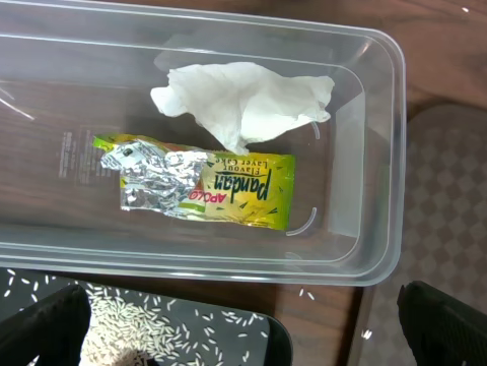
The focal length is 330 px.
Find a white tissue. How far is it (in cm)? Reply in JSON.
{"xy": [248, 103], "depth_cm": 20.6}
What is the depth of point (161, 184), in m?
0.226
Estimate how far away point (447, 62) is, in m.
0.276
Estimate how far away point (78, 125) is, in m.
0.258
